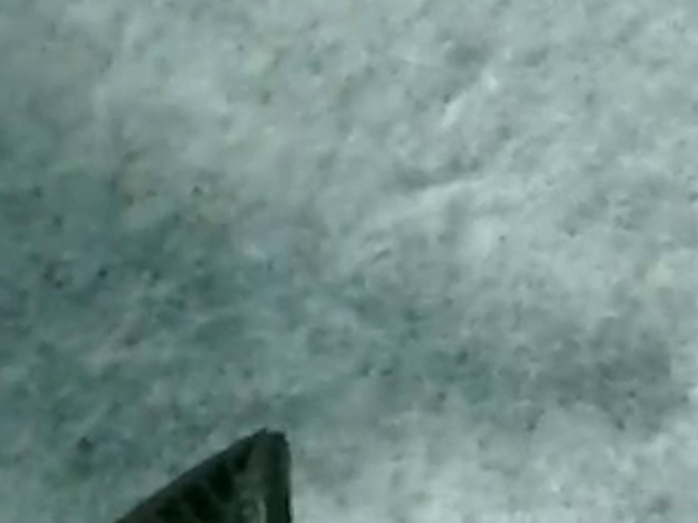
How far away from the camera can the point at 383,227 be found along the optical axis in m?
0.134

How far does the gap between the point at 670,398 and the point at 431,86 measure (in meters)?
0.054

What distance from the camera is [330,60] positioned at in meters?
0.133

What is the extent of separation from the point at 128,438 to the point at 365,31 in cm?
6.3

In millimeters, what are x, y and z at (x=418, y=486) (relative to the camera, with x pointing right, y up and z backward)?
(9, -31, -135)

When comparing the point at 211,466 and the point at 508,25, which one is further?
the point at 508,25

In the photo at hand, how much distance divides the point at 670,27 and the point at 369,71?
4.2 centimetres

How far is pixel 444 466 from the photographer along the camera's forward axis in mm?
135

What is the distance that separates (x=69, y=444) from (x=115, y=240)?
0.028 meters

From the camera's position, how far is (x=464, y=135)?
0.438 ft

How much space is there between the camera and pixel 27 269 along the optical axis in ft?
0.435

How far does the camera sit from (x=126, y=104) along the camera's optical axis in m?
0.132

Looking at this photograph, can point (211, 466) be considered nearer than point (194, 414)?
Yes

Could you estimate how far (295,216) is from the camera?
13.3 centimetres

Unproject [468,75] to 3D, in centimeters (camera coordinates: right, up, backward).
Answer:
(1.6, 2.5, -13.3)

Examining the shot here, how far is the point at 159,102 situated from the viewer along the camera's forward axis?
13.2cm

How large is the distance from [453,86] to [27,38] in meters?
0.056

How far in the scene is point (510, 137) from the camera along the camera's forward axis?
0.134 metres

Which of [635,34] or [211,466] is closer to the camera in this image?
[211,466]

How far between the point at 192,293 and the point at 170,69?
3.0 centimetres

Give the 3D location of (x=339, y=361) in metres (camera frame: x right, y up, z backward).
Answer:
(-0.001, -0.014, -0.134)
